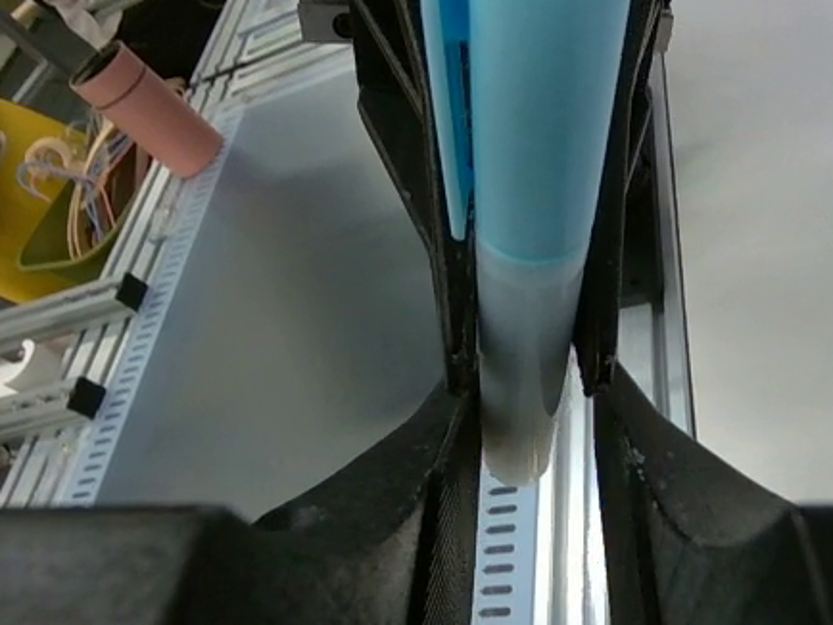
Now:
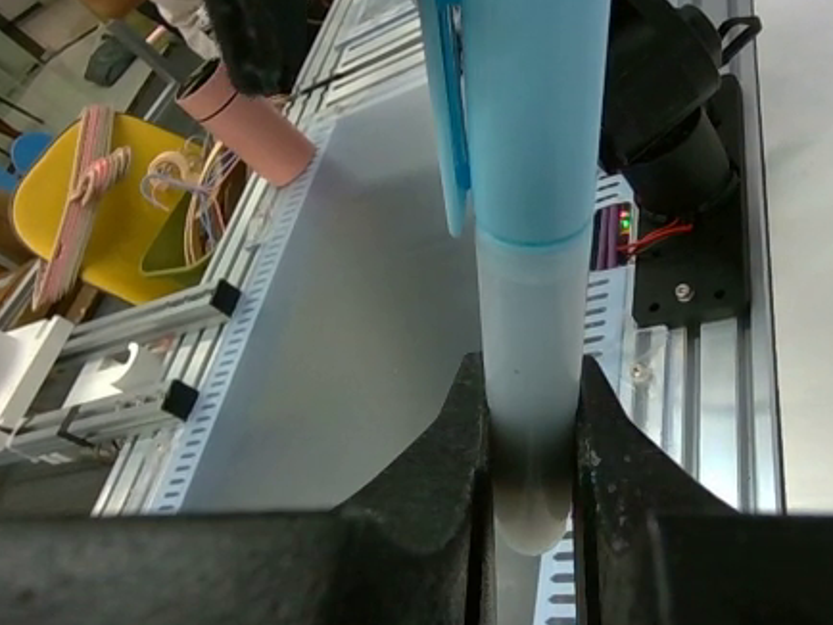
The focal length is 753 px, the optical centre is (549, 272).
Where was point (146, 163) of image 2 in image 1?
[23, 150]
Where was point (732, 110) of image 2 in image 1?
[642, 110]
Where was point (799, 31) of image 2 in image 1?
[705, 37]
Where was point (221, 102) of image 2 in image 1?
[122, 90]
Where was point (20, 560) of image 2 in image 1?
on the gripper
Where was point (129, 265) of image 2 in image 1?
[4, 259]
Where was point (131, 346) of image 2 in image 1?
[25, 343]
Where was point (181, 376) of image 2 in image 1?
[85, 373]
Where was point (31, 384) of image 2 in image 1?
out of view
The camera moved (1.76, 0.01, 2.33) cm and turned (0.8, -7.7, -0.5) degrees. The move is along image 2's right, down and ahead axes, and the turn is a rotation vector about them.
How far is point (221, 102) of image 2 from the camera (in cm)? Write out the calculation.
Same point in image 1: (122, 90)
Lens distortion: small
Corrected for the turn = (122, 90) rotated by (-0.8, 7.7, 0.5) degrees = (249, 109)
Disparity in x = 249 - 221 = 28 px
Pixels from centre = 249 - 549 = -300 px
Depth = (focal length · move right - pixels from centre · move ahead) / disparity = (753 · 1.76 - (-300) · 2.33) / 28 = (1325.28 - (-699)) / 28 = 2024.28 / 28 = 72.3 cm
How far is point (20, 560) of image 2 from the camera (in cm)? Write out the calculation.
Same point in image 1: it moves with the camera, so can't triangulate
Estimated depth ≈ 3.4 cm
